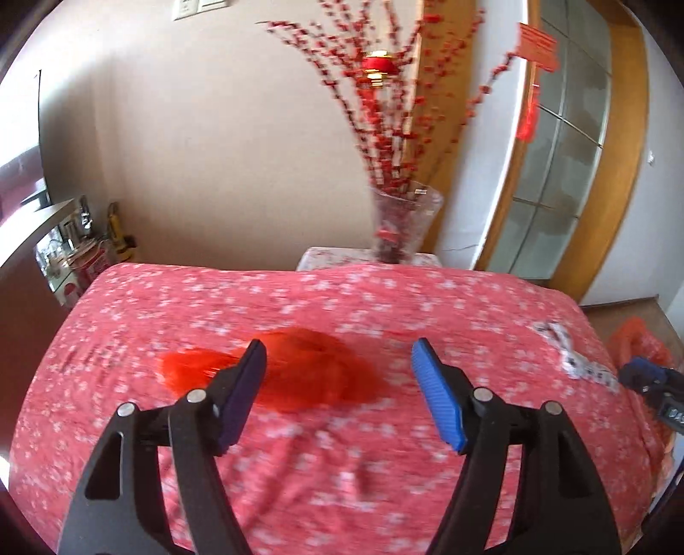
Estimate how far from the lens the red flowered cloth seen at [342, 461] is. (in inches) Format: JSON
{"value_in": 5.4}
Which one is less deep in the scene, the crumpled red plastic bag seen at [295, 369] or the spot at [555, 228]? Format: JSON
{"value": "crumpled red plastic bag seen at [295, 369]"}
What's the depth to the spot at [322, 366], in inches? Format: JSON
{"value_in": 6.1}
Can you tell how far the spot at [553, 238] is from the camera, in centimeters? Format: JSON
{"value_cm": 120.9}
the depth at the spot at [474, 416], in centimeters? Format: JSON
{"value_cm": 6.6}
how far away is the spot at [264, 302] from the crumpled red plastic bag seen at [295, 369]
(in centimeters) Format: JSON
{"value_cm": 10.9}
